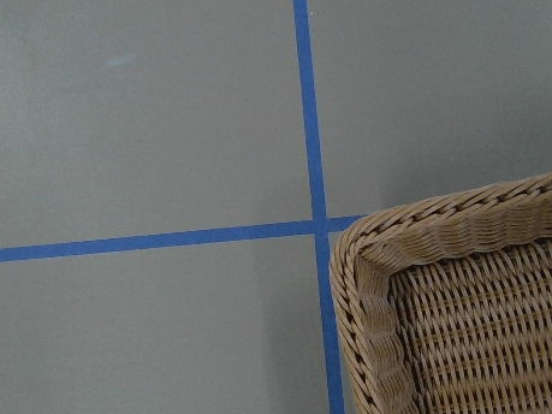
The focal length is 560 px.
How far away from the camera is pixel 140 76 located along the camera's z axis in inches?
17.08

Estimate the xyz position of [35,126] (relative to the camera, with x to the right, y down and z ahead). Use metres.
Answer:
(-0.189, -0.063, 0.437)

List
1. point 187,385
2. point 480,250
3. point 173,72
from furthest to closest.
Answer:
point 173,72 > point 187,385 > point 480,250

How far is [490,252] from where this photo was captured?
371 millimetres

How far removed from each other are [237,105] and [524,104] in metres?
0.204

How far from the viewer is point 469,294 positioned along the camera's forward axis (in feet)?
1.212

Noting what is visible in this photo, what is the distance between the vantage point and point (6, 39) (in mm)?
452

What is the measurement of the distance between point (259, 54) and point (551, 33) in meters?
0.208

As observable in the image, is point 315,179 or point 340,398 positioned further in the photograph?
point 315,179

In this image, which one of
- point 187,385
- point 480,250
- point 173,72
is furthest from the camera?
point 173,72

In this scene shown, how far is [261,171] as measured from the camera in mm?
411

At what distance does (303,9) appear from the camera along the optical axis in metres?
0.428

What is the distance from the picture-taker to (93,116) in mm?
433

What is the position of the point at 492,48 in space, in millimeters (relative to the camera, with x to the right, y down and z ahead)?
(154, -112, 407)

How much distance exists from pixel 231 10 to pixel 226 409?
297 mm

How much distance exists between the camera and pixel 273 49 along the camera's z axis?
0.425 meters

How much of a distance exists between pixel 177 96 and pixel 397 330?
235mm

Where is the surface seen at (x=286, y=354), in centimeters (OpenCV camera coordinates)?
(0.8, 10.3, 38.8)

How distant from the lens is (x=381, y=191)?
40.0 centimetres

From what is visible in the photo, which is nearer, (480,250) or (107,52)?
(480,250)

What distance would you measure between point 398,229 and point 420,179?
8.2cm

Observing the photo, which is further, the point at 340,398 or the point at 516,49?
the point at 516,49

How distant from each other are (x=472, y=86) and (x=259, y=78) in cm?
15.3
